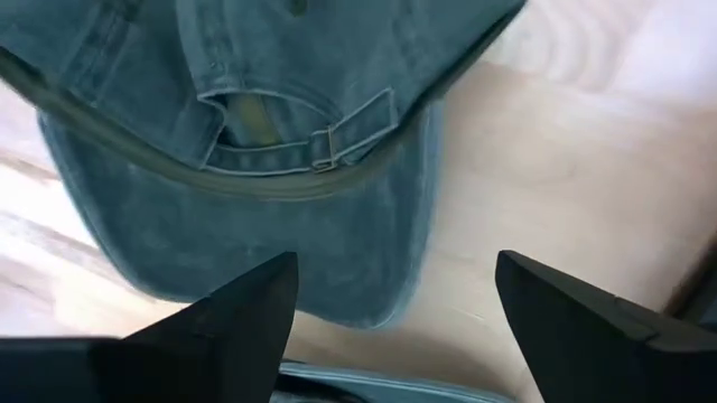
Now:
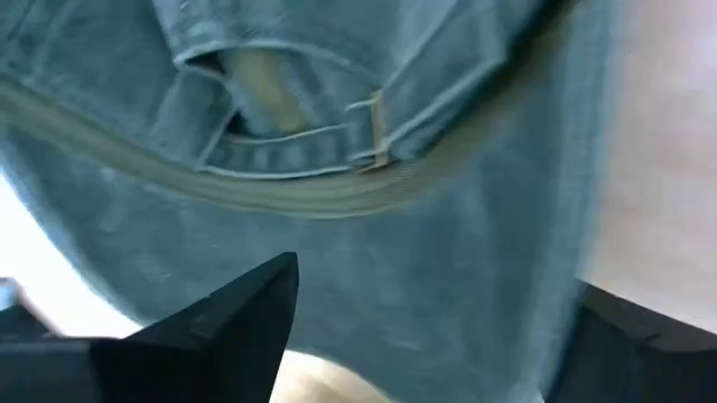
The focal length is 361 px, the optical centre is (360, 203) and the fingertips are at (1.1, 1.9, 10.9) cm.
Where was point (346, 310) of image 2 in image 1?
[306, 262]
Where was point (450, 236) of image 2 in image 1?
[372, 208]
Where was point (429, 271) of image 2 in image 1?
[359, 230]
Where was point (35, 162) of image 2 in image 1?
[82, 160]
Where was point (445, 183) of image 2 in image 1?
[371, 178]
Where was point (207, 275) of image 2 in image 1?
[196, 247]
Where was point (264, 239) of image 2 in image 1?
[244, 216]
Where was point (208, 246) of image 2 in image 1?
[200, 224]
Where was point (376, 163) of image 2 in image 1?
[329, 167]
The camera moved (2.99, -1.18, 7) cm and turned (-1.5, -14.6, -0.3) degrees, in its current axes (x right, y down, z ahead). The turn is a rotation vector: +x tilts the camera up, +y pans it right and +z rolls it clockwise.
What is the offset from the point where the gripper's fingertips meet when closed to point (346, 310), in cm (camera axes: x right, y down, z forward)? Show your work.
Match in image 1: (306, 262)
Lens distortion: small
With the camera's turn undone = (306, 262) rotated by (1.5, 14.6, 0.3) degrees = (398, 252)
Disparity in y = 252 - 310 = -58 px
Pixels from centre = 252 - 203 = 49 px
Depth = (focal length * move down - pixels from centre * move ahead) / disparity = (361 * (-1.18) - 49 * 7) / (-58) = (-425.98 - 343) / (-58) = -768.98 / (-58) = 13.3 cm
Right of the camera = (x - centre x) * depth / focal length = (346 - 360) * 13.3 / 361 = -0.5 cm
Down from the camera = (y - centre y) * depth / focal length = (310 - 203) * 13.3 / 361 = 3.9 cm
Offset = (right, down, depth) - fingertips = (-0.5, 3.9, 13.3) - (1.1, 1.9, 10.9) = (-1.6, 2.0, 2.4) cm
Would closing now pinch that exact spot? no
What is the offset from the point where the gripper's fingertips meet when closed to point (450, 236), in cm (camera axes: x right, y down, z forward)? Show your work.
Match in image 1: (372, 208)
Lens distortion: small
With the camera's turn undone = (372, 208) rotated by (1.5, 14.6, 0.3) degrees = (467, 199)
Disparity in y = 199 - 236 = -37 px
Pixels from centre = 199 - 203 = -4 px
Depth = (focal length * move down - pixels from centre * move ahead) / disparity = (361 * (-1.18) - (-4) * 7) / (-37) = (-425.98 - (-28)) / (-37) = -397.98 / (-37) = 10.8 cm
Right of the camera = (x - centre x) * depth / focal length = (450 - 360) * 10.8 / 361 = 2.7 cm
Down from the camera = (y - centre y) * depth / focal length = (236 - 203) * 10.8 / 361 = 1.0 cm
Offset = (right, down, depth) - fingertips = (2.7, 1.0, 10.8) - (1.1, 1.9, 10.9) = (1.6, -0.9, -0.1) cm
Would closing now pinch that exact spot? yes
